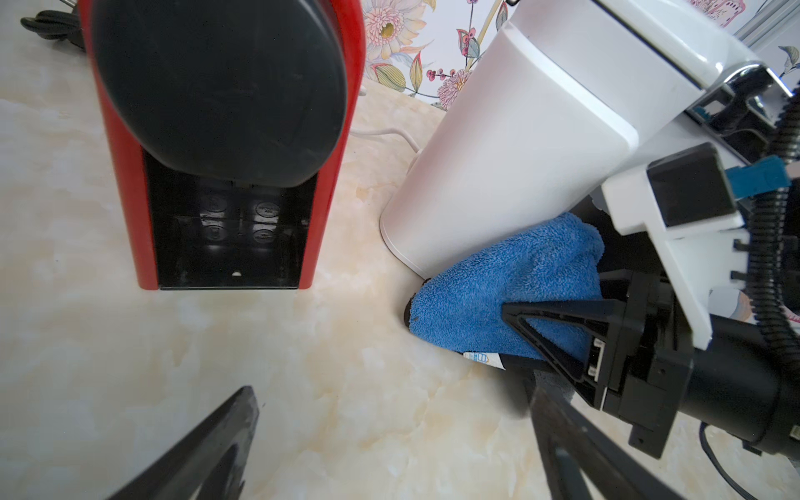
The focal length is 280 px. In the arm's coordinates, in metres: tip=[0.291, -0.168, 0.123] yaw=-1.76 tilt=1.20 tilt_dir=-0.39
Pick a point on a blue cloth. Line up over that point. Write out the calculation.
Blue cloth: pixel (540, 266)
Going straight down, the gripper lands at: (315, 442)
Error right in the picture ≈ 0.115 m
Error up in the picture ≈ 0.089 m
Picture right, in the arm's axes = (cos(yaw), sin(yaw)) = (cos(-1.76), sin(-1.76)) = (-0.188, -0.982)
Picture up, in the arm's axes = (-sin(yaw), cos(yaw)) = (0.982, -0.188)
Move = error right × picture right + error up × picture up = 0.115 × (-0.188, -0.982) + 0.089 × (0.982, -0.188) = (0.066, -0.130) m
Target = tip + move = (0.291, -0.168) + (0.066, -0.130) = (0.357, -0.298) m
Distance to move = √(0.066² + (-0.130)²) = 0.146 m
Lined up already (within 0.02 m)? 0.146 ≥ 0.02, so no
